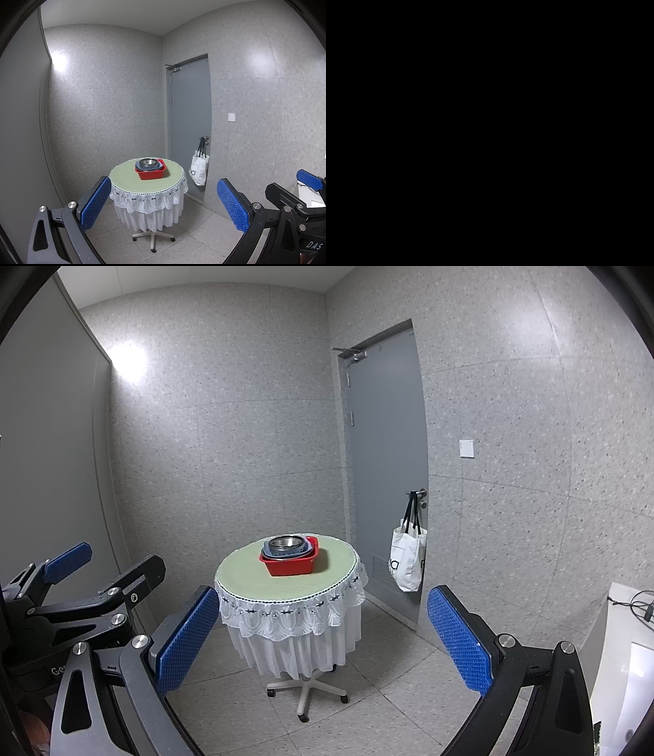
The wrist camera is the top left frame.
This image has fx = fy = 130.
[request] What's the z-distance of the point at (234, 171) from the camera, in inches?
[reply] 48.0 inches
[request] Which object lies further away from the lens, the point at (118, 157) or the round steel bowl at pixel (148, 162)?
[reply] The point at (118, 157)
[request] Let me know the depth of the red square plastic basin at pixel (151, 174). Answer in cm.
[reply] 86.7 centimetres
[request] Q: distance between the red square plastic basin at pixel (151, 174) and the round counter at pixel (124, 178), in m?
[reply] 0.219 metres
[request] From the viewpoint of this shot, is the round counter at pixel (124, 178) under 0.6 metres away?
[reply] No
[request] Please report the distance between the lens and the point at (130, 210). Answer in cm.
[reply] 71.7 centimetres
